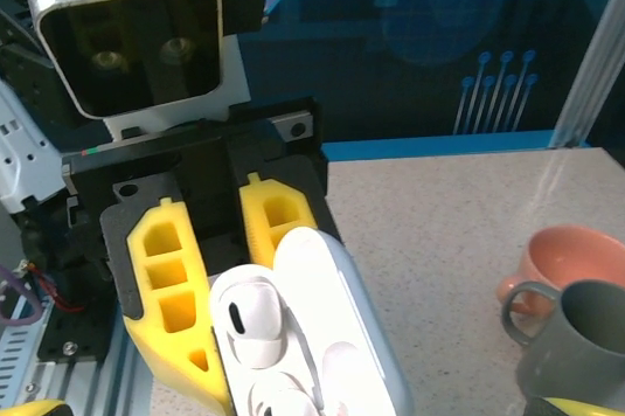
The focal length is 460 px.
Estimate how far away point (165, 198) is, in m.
0.14
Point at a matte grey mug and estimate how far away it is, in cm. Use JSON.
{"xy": [615, 319], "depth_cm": 39.6}
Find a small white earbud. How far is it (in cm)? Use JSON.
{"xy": [251, 306], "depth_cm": 11.2}
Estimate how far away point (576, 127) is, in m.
0.80
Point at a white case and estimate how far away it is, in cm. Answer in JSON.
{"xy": [340, 359], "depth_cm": 10.2}
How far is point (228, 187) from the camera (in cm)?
17.1
